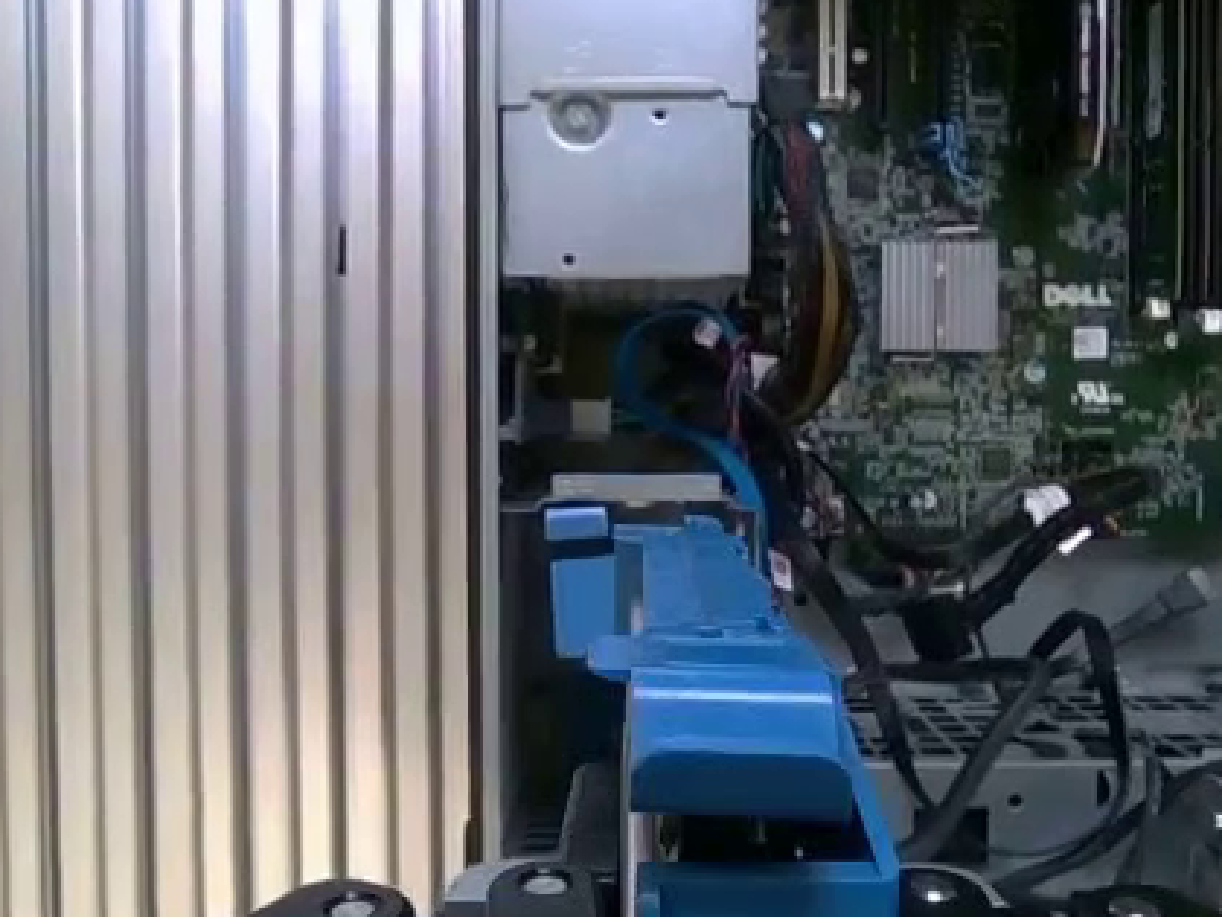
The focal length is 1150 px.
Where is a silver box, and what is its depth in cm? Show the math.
Position in the image: (624, 27)
Edge pixels: (501, 14), (755, 14)
Apparent span = 755 - 501 = 254 px
Real span: about 6.3 cm
Distance from the camera = focal length * real span / apparent span = 1150 * 6.3 / 254 = 28.5 cm
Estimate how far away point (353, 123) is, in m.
0.45
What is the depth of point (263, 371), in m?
0.46
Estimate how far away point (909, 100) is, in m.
0.43
